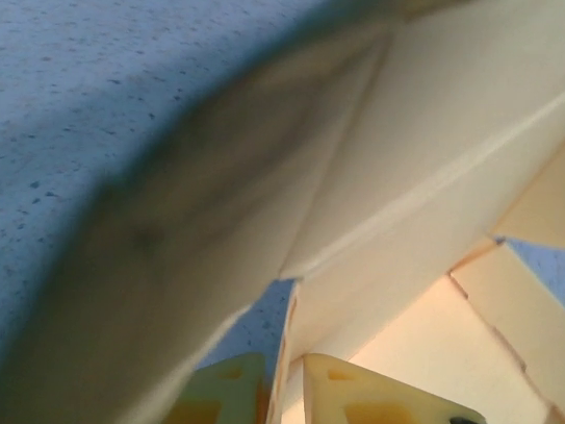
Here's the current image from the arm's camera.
distance camera to pixel (9, 98) ... 219 millimeters.
pixel (191, 404) camera distance ... 69 millimeters.
point-to-point distance pixel (450, 332)–pixel (403, 416) ... 161 millimeters.
pixel (271, 33) z-depth ... 285 millimeters.
range pixel (9, 98) to pixel (271, 33) ... 167 millimeters.
